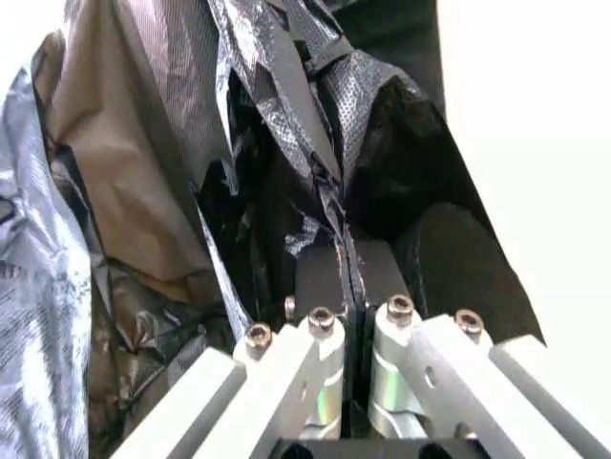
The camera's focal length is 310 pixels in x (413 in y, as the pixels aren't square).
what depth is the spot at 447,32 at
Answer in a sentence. The estimated depth of the spot at 447,32 from the camera is 0.238 meters.
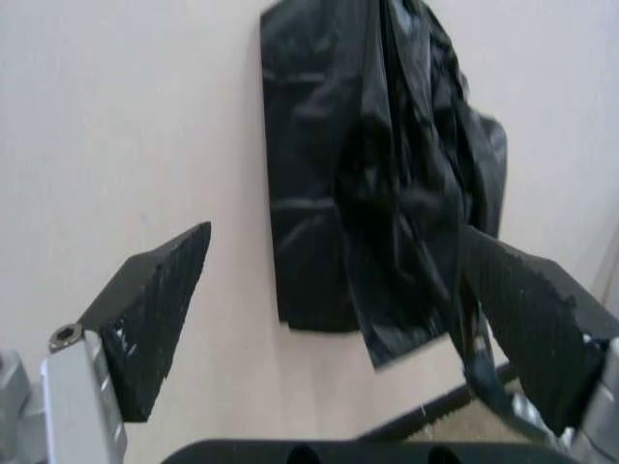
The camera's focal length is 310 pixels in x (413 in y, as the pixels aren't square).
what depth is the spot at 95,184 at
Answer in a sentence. The estimated depth of the spot at 95,184 from the camera is 0.365 meters.
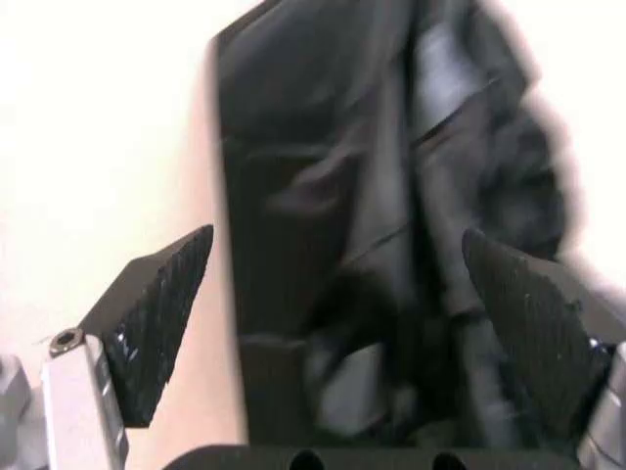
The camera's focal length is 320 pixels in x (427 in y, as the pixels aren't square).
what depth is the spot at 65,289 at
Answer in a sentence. The estimated depth of the spot at 65,289 from the camera is 0.247 meters.
